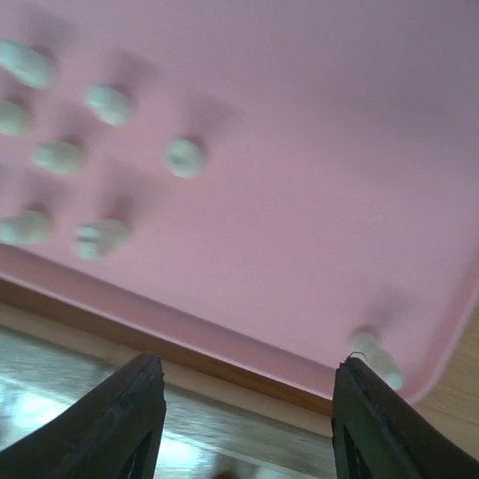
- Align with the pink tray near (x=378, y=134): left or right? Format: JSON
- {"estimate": "right"}
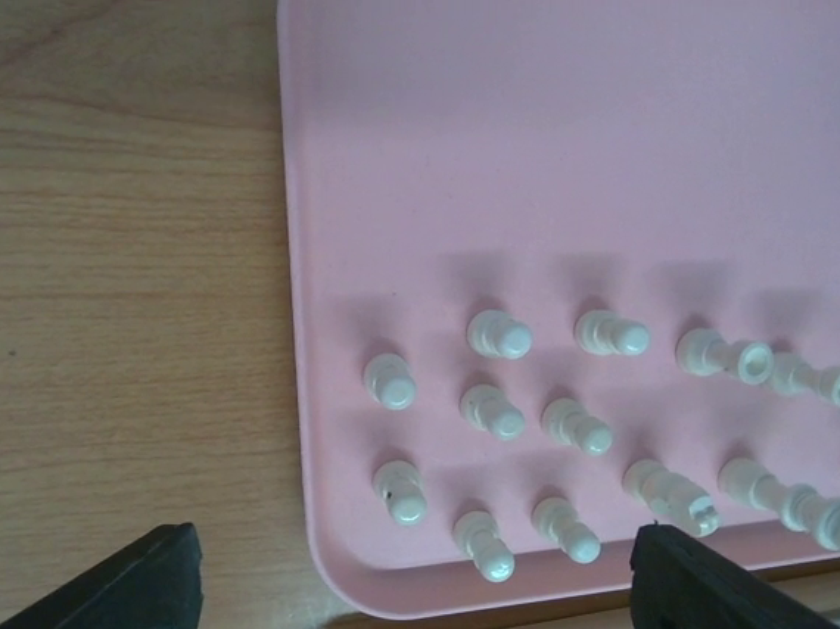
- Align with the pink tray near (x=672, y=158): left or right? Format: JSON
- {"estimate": "right"}
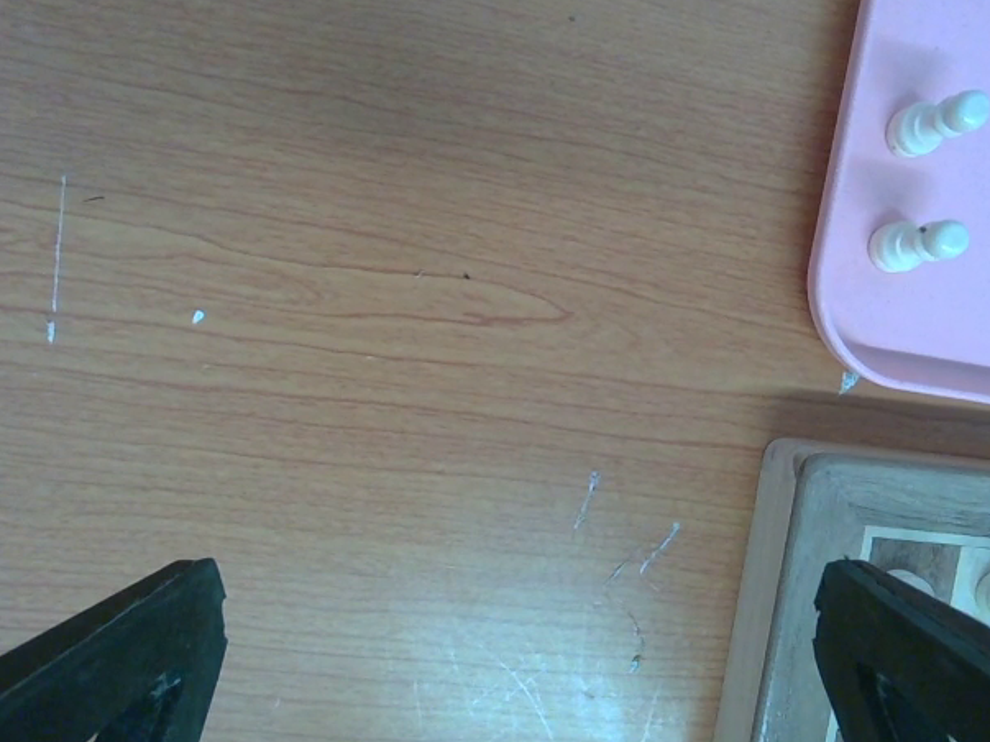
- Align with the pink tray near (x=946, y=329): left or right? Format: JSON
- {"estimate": "right"}
